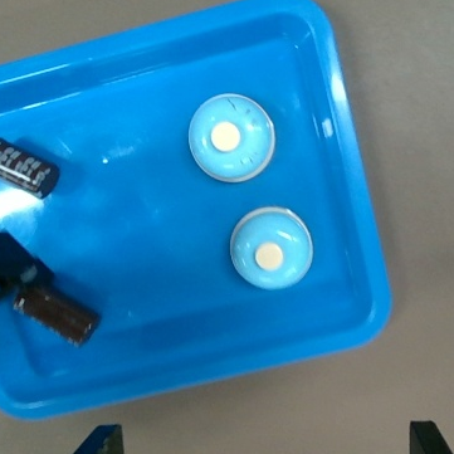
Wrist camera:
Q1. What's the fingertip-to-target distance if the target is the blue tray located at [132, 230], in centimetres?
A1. 26.7 centimetres away.

